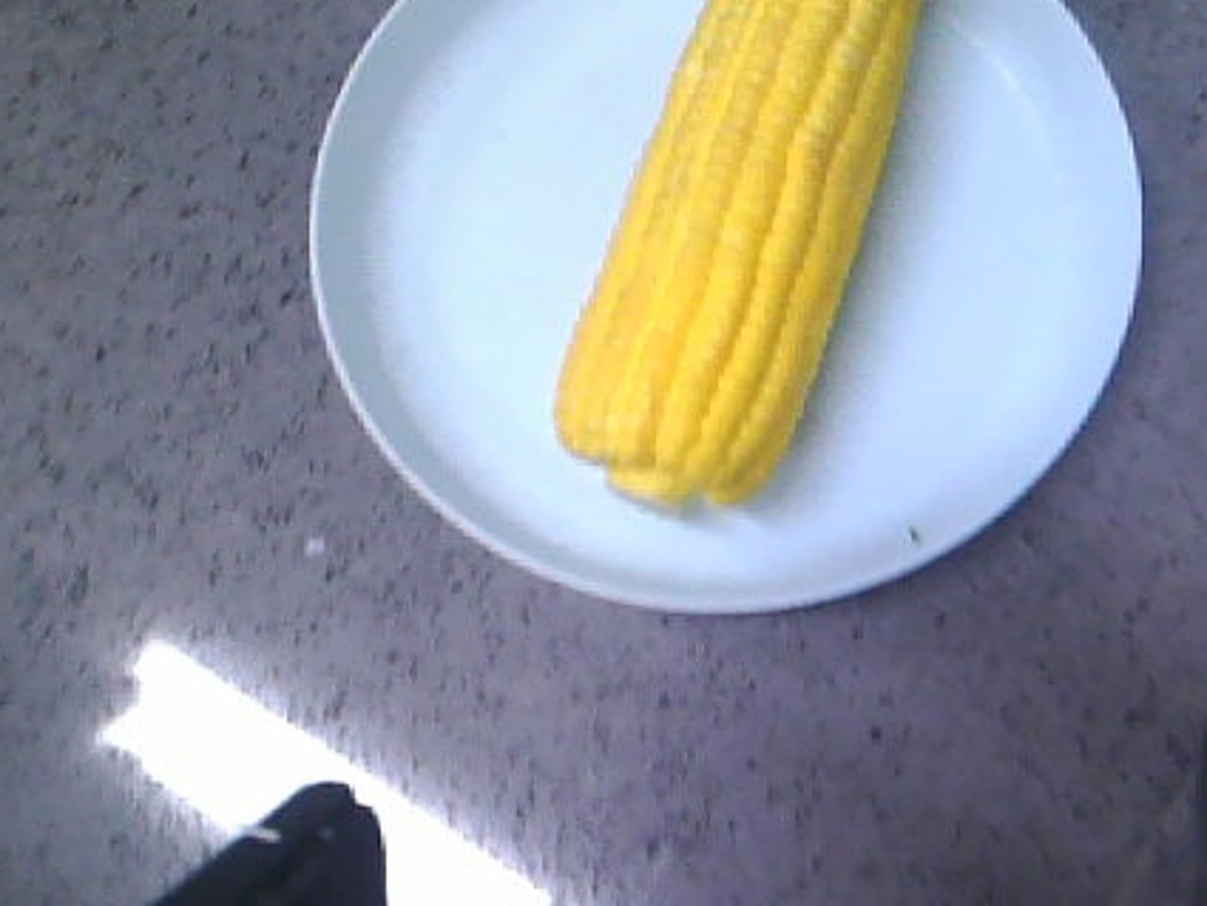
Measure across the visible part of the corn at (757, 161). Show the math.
True size ≈ 4.7 cm
Edges: (659, 124), (866, 203)
Size in the image = √((866 - 659)² + (203 - 124)²) = 222 px
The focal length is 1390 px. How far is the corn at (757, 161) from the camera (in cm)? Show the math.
Distance from the camera = focal length · true size / size in the image = 1390 · 4.7 / 222 = 29.4 cm
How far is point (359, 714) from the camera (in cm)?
30.8
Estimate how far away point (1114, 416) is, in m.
0.323
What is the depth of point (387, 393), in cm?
31.2
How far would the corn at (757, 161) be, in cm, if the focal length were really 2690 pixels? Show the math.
Distance from the camera = focal length · true size / size in the image = 2690 · 4.7 / 222 = 57.0 cm
